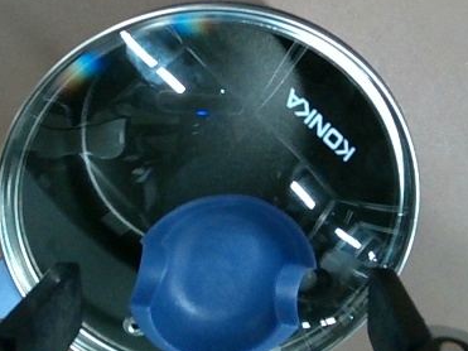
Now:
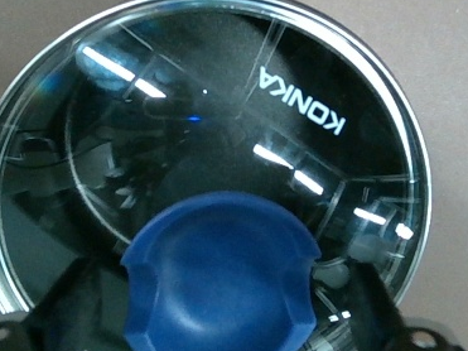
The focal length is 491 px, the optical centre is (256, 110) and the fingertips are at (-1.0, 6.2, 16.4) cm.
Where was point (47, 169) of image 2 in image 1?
[59, 133]
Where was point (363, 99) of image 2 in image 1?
[374, 133]
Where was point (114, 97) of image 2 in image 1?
[141, 81]
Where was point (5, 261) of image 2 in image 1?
[18, 217]
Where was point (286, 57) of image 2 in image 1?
[314, 84]
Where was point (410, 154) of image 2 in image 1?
[404, 190]
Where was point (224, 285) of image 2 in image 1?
[224, 277]
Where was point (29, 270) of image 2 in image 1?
[36, 228]
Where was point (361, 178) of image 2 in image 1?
[348, 201]
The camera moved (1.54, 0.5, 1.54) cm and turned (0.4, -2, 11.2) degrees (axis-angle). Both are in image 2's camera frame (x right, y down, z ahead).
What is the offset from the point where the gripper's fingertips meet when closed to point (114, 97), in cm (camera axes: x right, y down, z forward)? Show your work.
Match in image 1: (141, 81)
Lens distortion: small
Corrected for the turn = (141, 81) rotated by (-0.4, 2, -11.2) degrees = (156, 106)
Shift in x = 156 - 114 = 42 px
Pixels from centre = 156 - 256 = -100 px
Depth = (focal length * move right - pixels from centre * move ahead) / shift = (491 * 1.54 - (-100) * 1.54) / 42 = (756.14 - (-154)) / 42 = 910.14 / 42 = 21.7 cm
Right of the camera = (x - centre x) * depth / focal length = (114 - 256) * 21.7 / 491 = -6.3 cm
Down from the camera = (y - centre y) * depth / focal length = (97 - 110) * 21.7 / 491 = -0.6 cm
From the fingertips = (right, down, depth) - fingertips = (-6.3, -0.6, 21.7) - (-1.0, 6.2, 16.4) = (-5.3, -6.8, 5.3) cm
Between the fingers? no
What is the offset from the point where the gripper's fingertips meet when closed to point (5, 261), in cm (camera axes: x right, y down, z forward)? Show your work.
Match in image 1: (18, 217)
Lens distortion: small
Corrected for the turn = (18, 217) rotated by (-0.4, 2, -11.2) degrees = (63, 261)
Shift in x = 63 - 5 = 58 px
Pixels from centre = 63 - 256 = -193 px
Depth = (focal length * move right - pixels from centre * move ahead) / shift = (491 * 1.54 - (-193) * 1.54) / 58 = (756.14 - (-297.22)) / 58 = 1053.36 / 58 = 18.2 cm
Right of the camera = (x - centre x) * depth / focal length = (5 - 256) * 18.2 / 491 = -9.3 cm
Down from the camera = (y - centre y) * depth / focal length = (261 - 110) * 18.2 / 491 = 5.6 cm
From the fingertips = (right, down, depth) - fingertips = (-9.3, 5.6, 18.2) - (-1.0, 6.2, 16.4) = (-8.3, -0.6, 1.8) cm
Between the fingers? no
